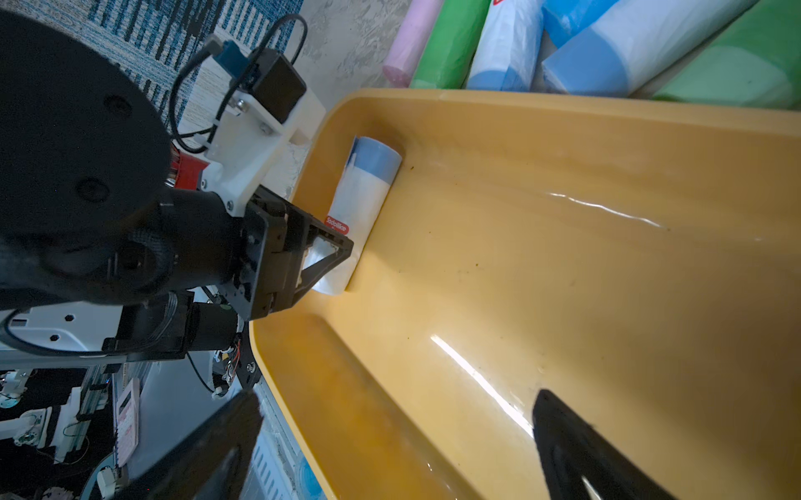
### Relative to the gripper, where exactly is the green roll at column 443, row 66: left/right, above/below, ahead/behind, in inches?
2 inches right; 4 inches up; 9 inches forward

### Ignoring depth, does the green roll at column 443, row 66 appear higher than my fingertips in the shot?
yes

